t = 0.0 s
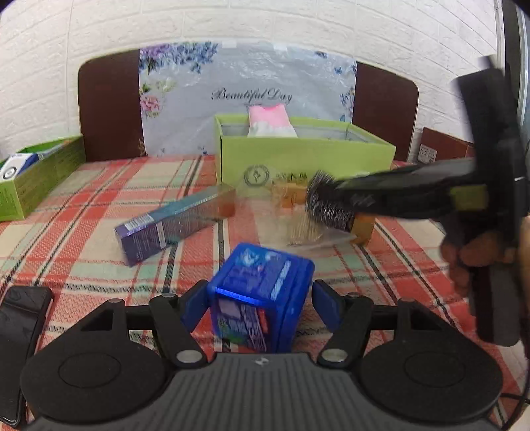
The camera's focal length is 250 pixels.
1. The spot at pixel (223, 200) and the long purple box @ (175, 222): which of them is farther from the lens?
the spot at pixel (223, 200)
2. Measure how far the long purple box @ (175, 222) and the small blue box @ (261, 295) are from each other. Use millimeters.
about 145 mm
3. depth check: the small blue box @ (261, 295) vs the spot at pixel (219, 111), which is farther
the spot at pixel (219, 111)
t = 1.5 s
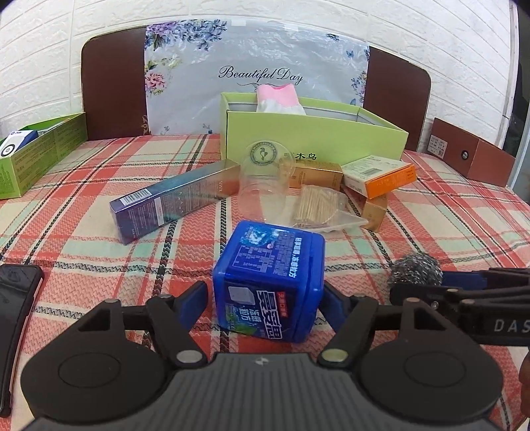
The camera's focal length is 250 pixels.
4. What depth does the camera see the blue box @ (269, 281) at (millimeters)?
about 110 mm
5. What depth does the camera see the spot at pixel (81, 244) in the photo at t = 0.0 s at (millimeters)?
about 225 mm
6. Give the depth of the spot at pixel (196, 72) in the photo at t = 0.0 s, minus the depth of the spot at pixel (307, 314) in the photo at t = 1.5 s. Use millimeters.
299 mm
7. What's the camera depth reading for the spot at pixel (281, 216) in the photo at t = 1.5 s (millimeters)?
about 253 mm
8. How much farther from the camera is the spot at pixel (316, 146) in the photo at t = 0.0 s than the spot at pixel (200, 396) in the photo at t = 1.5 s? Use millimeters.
266 mm
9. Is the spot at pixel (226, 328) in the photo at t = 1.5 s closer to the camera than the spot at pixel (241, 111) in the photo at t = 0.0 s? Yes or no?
yes
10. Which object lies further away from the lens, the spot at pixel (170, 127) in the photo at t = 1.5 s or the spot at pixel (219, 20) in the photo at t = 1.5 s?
the spot at pixel (170, 127) in the photo at t = 1.5 s
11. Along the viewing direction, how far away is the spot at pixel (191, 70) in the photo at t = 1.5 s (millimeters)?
about 401 mm
